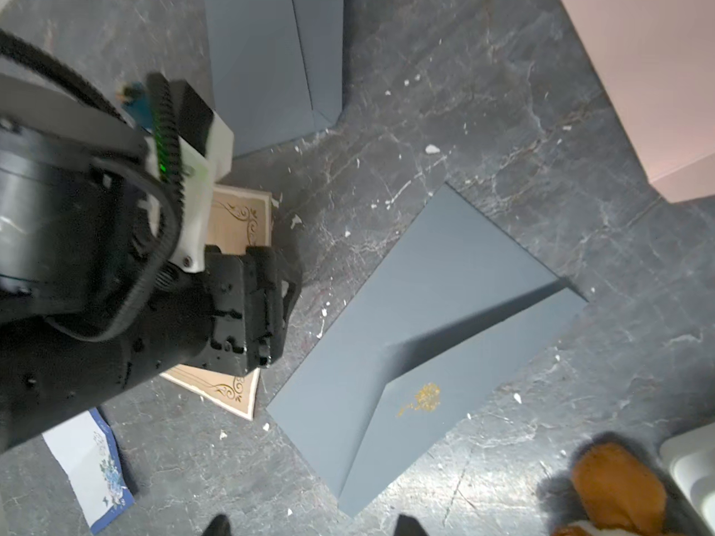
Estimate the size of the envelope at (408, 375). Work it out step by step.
Physical size ≈ 22.1 cm
Edge pixels: (324, 482), (516, 242)
Size in pixels = sqrt((516 - 324)^2 + (482 - 242)^2) = 307 px
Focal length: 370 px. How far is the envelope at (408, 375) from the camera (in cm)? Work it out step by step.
Depth = focal length * physical size / size in pixels = 370 * 22.1 / 307 = 26.6 cm
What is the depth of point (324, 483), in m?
0.311
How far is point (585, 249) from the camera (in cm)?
21.6
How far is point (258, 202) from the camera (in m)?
0.291
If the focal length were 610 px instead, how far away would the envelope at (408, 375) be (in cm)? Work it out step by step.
Depth = focal length * physical size / size in pixels = 610 * 22.1 / 307 = 43.9 cm
